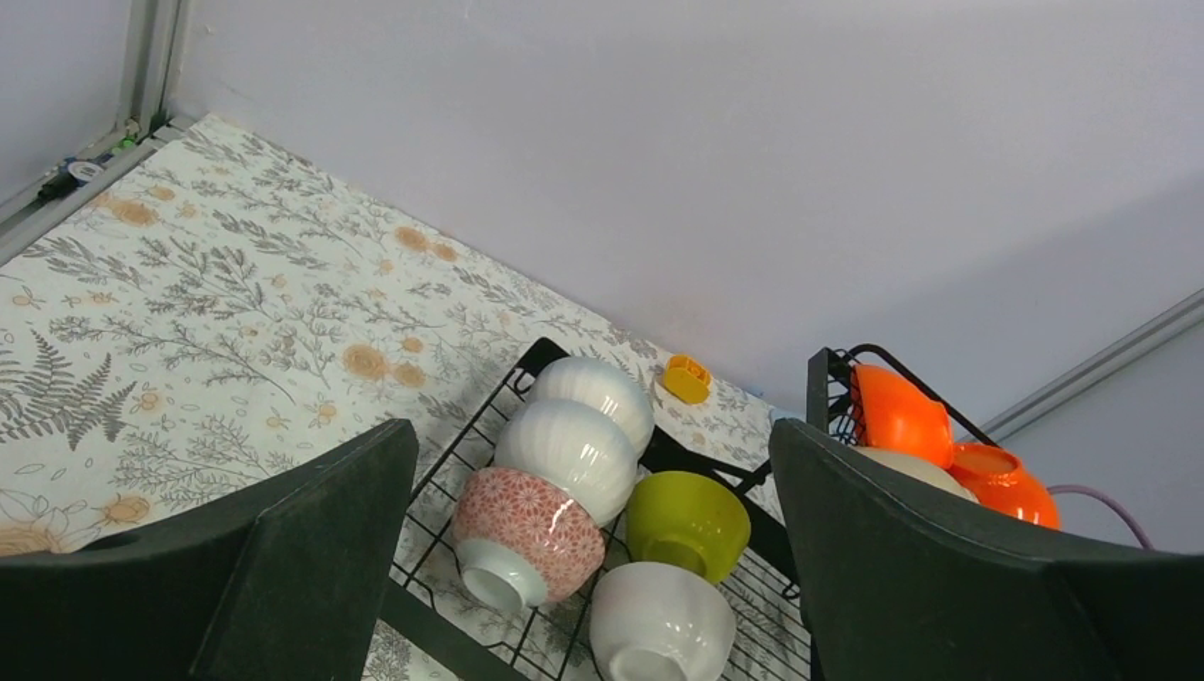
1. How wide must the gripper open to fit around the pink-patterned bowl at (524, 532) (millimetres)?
About 92 mm.
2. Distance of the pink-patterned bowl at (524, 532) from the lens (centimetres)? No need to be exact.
About 39 cm.
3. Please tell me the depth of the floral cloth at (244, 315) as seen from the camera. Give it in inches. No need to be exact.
About 20 in.
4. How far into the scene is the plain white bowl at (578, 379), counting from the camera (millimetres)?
About 515 mm.
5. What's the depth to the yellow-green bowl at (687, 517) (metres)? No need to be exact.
About 0.51 m.
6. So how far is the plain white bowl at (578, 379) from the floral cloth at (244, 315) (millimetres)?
About 282 mm.
